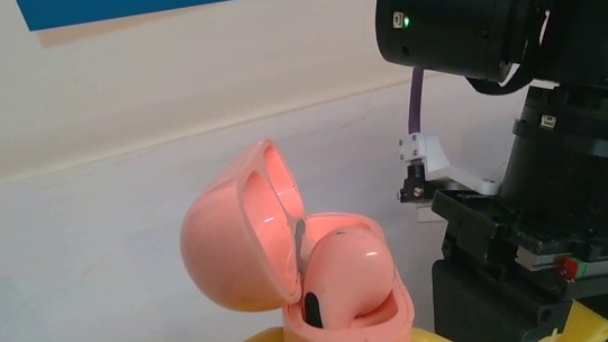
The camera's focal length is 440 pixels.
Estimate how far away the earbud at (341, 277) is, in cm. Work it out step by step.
Real size: about 1.4 cm
Edge pixels: (305, 277), (393, 277)
Apparent size = 393 - 305 = 88 px
Distance from the camera = focal length * real size / apparent size = 440 * 1.4 / 88 = 7.0 cm
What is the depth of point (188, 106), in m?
0.502
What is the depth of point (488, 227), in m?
0.176
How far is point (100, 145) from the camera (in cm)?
47.8
